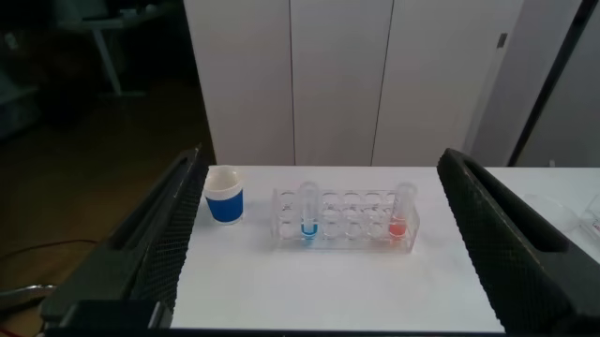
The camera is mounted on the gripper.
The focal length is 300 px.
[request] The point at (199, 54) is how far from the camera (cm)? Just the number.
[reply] 109.6
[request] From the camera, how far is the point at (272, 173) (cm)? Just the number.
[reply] 69.1
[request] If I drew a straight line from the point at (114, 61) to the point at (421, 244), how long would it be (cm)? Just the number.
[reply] 350.7
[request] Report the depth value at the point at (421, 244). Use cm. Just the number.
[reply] 51.4
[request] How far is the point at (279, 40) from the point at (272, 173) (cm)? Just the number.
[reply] 71.2
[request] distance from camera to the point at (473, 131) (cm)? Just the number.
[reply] 118.5
